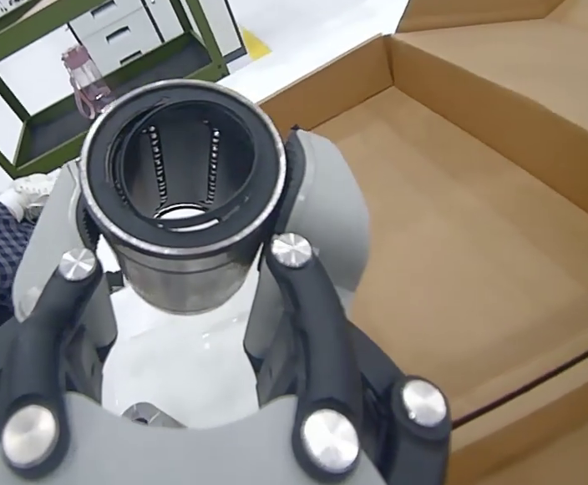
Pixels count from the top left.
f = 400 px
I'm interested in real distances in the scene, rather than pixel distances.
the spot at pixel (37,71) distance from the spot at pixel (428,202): 362.8cm
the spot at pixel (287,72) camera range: 56.0cm
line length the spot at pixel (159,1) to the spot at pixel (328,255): 192.4cm
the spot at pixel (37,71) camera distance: 283.1cm
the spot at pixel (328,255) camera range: 10.4cm
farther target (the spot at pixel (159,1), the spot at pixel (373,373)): the spot at pixel (159,1)
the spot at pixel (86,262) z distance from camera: 8.2cm
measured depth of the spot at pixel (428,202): 36.6cm
